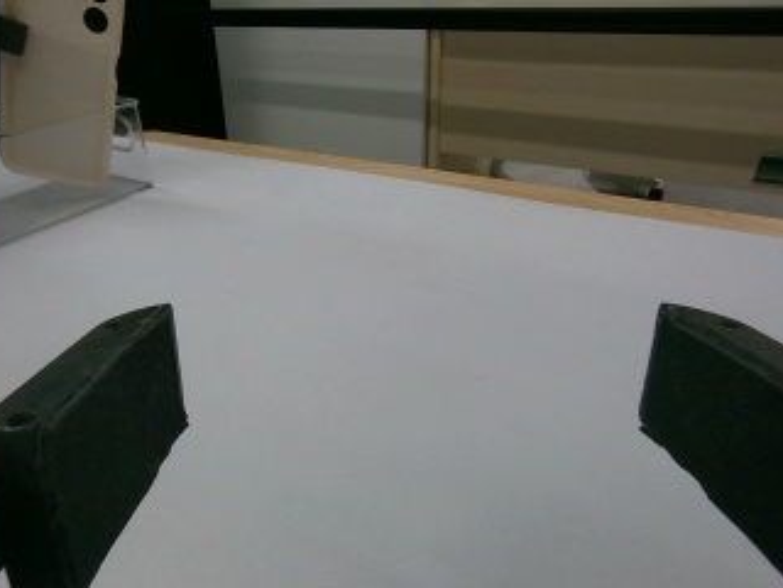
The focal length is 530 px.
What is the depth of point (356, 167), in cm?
56.6
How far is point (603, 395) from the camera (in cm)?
22.6
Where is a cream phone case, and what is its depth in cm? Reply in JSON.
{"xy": [59, 84], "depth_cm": 40.1}
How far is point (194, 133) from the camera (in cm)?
151.9
